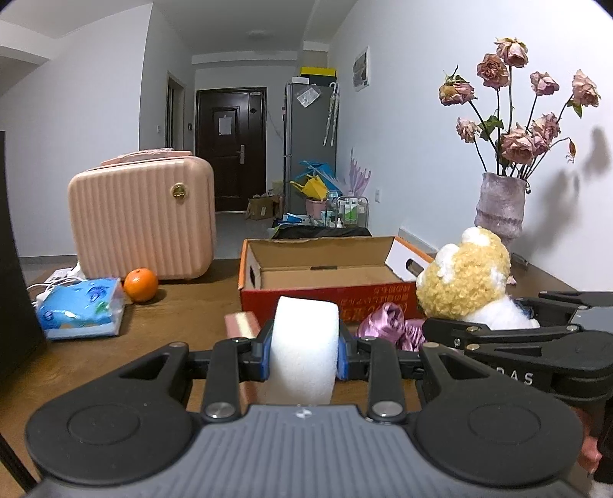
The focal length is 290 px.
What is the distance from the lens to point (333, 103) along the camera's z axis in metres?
2.759

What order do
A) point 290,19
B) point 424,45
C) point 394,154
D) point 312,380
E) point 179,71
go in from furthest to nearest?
1. point 179,71
2. point 290,19
3. point 394,154
4. point 424,45
5. point 312,380

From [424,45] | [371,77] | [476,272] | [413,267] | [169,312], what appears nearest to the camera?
[476,272]

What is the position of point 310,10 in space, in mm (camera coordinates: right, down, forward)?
(57, -2741, 2321)

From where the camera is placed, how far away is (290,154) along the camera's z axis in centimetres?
291.5

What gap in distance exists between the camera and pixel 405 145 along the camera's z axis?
1502mm

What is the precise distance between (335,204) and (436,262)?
1.990m

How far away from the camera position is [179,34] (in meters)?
2.626

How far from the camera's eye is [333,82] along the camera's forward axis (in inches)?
106.49

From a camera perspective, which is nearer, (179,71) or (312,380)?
(312,380)

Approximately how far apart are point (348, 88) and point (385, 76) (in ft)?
2.935

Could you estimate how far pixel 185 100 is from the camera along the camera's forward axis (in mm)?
3514

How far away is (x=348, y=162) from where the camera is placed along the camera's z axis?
2.568 metres

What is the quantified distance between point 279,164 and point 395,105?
10.845ft

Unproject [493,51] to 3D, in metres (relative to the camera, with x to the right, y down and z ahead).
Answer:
(0.688, -0.748, 0.669)

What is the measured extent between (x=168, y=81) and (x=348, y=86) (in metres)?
2.185

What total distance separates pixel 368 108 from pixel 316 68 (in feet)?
4.198

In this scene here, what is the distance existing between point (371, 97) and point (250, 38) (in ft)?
8.421

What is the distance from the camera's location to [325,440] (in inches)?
1.97

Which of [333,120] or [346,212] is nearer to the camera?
[346,212]

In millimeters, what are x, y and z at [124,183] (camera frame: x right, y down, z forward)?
(-326, -132, 432)

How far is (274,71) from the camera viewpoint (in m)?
3.968

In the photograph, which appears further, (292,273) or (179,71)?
(179,71)
